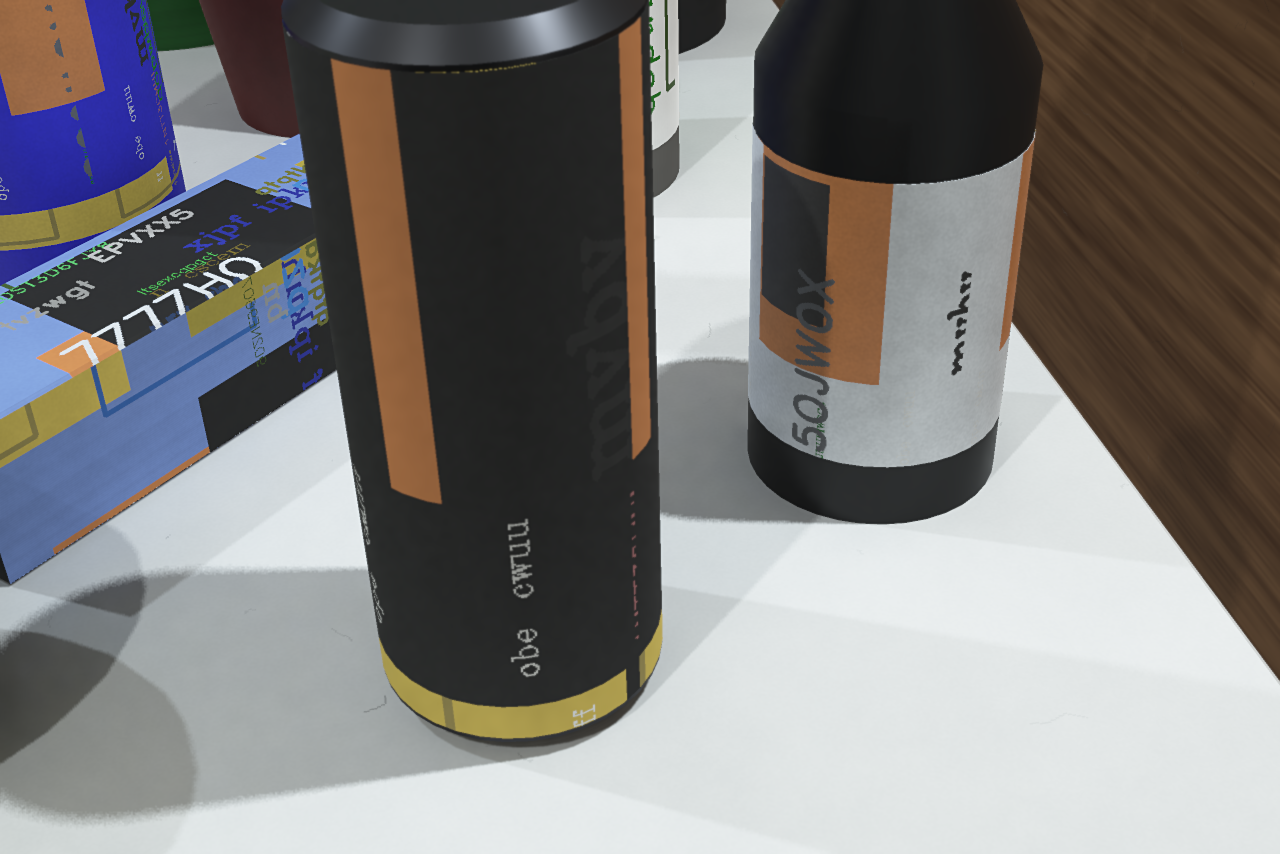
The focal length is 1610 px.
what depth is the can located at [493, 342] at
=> Looks like 23.7 centimetres.
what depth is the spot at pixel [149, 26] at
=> Looks like 39.4 centimetres.
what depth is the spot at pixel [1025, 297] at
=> Looks like 86.7 centimetres.
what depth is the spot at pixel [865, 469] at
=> Looks like 33.1 centimetres.
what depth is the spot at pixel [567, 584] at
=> Looks like 26.6 centimetres.
